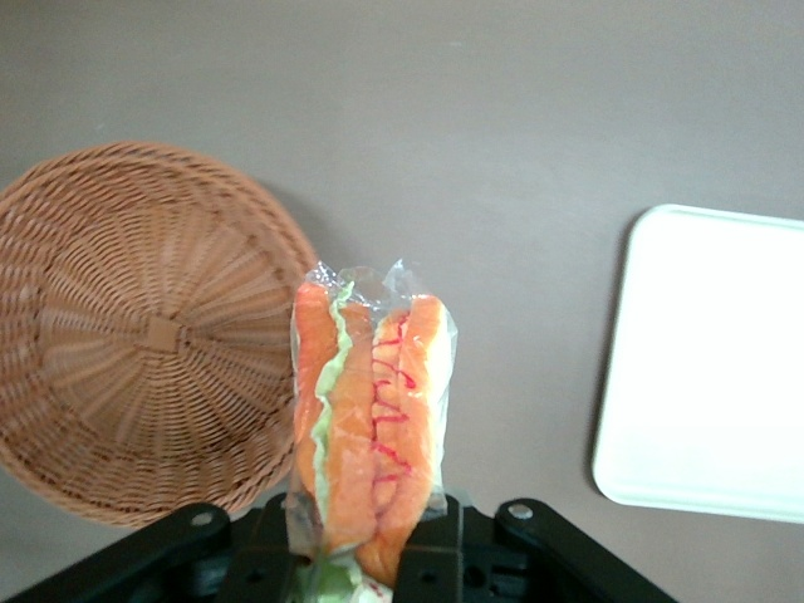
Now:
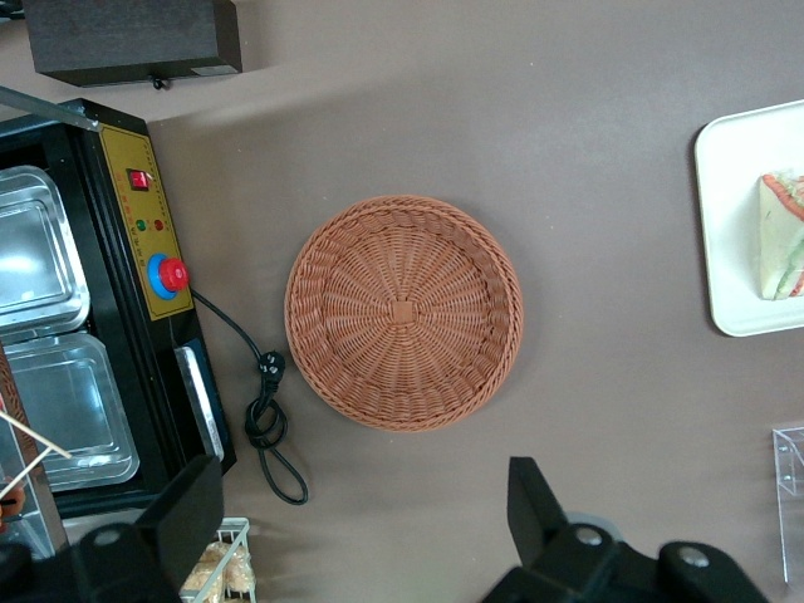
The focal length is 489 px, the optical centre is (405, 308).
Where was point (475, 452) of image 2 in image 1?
hidden
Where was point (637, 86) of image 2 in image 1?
[583, 126]
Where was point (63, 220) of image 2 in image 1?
out of view
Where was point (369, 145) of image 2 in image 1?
[191, 72]
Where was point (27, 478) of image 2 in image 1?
out of view
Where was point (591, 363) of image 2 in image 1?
hidden
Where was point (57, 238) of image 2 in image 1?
out of view
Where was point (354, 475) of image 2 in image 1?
[20, 562]
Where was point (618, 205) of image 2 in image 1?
[515, 278]
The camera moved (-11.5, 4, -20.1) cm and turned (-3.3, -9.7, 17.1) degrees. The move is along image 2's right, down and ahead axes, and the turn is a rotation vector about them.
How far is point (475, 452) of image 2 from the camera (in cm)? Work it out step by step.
Match in image 1: hidden, so can't triangulate
Depth by eye ≈ 67.1 cm
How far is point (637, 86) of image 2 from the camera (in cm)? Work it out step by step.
Match in image 1: (583, 126)
Lens distortion: small
With the camera's turn undone = (583, 126) rotated by (3.3, 9.7, -17.1) degrees = (615, 17)
Parallax in y = 17 - 86 = -69 px
Pixels from centre = 17 - 308 = -291 px
Depth = (focal length · move down - pixels from centre · move ahead) / parallax = (489 · 4 - (-291) · (-20.1)) / (-69) = (1956 - 5849.1) / (-69) = -3893.1 / (-69) = 56.4 cm
